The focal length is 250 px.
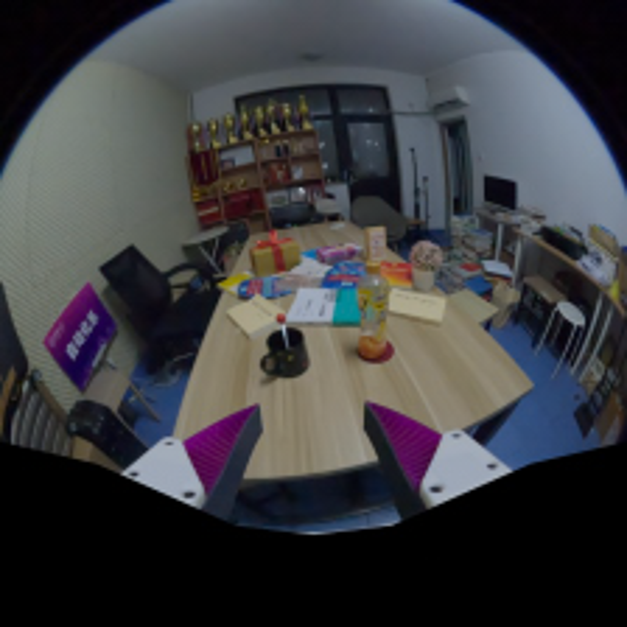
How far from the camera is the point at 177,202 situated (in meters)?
2.430

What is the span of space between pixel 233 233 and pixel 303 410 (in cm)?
272.6

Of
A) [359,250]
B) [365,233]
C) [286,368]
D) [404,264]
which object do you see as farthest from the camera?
[359,250]

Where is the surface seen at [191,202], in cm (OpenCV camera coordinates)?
(-168.2, -151.0, 283.3)

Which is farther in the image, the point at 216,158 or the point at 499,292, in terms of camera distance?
the point at 216,158

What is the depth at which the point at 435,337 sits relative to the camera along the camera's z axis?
586 millimetres

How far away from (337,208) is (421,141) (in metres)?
2.076

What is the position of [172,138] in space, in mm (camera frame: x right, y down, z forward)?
(-1774, -2178, 2046)

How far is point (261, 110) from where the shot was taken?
239.7cm

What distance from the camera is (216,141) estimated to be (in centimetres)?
256.5

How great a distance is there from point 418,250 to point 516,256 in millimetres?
1752

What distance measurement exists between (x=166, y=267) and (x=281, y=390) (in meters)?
2.335

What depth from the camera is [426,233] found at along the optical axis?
361.9 centimetres

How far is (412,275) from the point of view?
31.77 inches

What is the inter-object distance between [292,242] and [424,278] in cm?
58.1

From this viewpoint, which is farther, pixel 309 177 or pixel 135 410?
pixel 309 177

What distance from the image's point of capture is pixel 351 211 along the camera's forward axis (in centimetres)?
284.5

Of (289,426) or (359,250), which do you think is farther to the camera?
(359,250)

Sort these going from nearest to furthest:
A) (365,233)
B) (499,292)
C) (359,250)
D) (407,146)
(365,233)
(359,250)
(499,292)
(407,146)

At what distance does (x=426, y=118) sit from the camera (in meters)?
2.682

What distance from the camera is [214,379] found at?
55.5cm

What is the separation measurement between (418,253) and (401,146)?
3.447 meters

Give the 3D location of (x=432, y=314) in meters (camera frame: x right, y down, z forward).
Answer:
(0.344, 0.007, 0.651)
